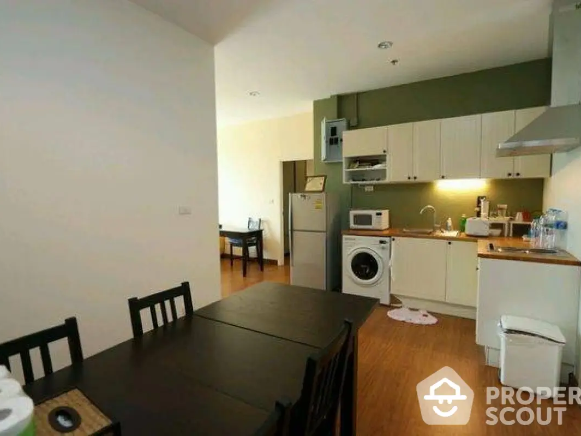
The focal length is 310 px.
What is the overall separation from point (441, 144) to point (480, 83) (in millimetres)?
855

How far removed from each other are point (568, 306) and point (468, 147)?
188 centimetres

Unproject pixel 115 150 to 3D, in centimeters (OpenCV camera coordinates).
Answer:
(-127, -49, 230)

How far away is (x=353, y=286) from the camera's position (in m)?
3.93

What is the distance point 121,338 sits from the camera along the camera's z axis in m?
2.37

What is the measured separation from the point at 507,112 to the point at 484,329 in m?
2.23

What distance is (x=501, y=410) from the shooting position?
1.98 m

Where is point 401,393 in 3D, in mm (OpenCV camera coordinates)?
(765, 1205, 2141)

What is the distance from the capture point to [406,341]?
2.90 m

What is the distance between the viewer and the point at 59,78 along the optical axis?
1993 millimetres

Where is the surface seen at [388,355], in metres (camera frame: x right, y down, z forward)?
(0.84, 1.17, 2.65)

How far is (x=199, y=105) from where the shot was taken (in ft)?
9.58

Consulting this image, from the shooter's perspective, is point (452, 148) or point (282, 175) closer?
point (452, 148)

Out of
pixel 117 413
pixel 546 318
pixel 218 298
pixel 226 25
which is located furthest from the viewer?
pixel 218 298

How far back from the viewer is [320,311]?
165 centimetres

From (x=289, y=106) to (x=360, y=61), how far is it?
1847 millimetres

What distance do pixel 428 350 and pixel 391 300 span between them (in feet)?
3.63

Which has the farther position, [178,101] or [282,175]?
[282,175]

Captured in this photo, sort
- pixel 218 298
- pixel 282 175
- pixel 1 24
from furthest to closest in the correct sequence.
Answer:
pixel 282 175, pixel 218 298, pixel 1 24

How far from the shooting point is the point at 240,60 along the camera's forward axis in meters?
3.33

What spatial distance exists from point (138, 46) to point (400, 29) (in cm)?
217

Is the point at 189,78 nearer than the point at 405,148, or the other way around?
the point at 189,78

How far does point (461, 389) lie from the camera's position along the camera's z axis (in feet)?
7.21
